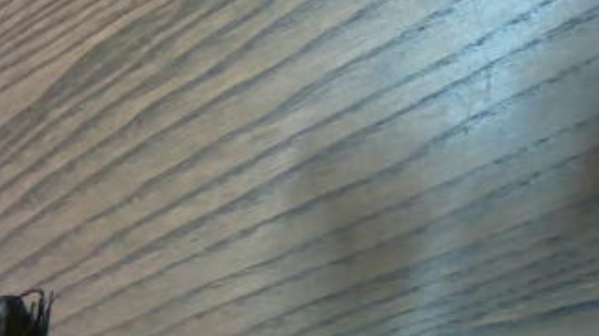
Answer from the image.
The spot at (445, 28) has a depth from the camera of 15 centimeters.
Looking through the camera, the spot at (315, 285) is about 18 centimeters away.
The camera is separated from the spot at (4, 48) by 22 centimeters.
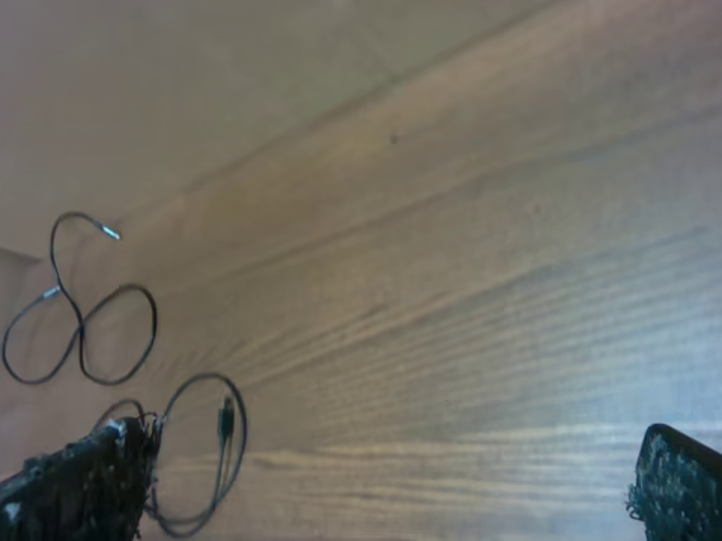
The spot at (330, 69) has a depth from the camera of 53 centimeters.
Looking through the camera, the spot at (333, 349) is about 47 centimeters away.
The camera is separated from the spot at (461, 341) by 39 centimeters.
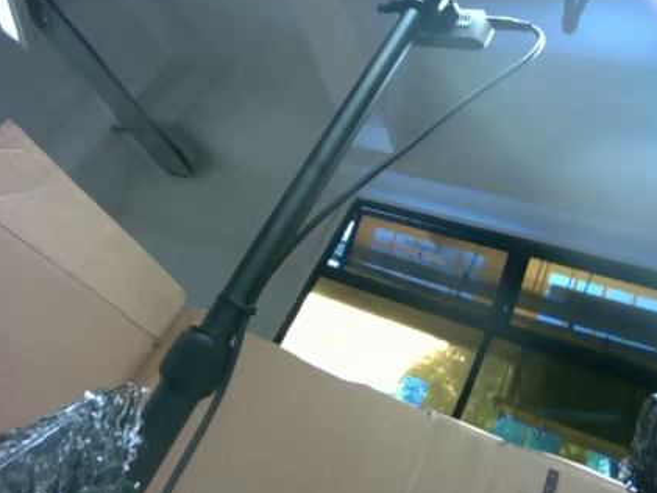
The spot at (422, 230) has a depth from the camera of 370 centimeters.
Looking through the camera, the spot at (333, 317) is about 358 centimeters away.
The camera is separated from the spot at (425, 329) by 331 centimeters.
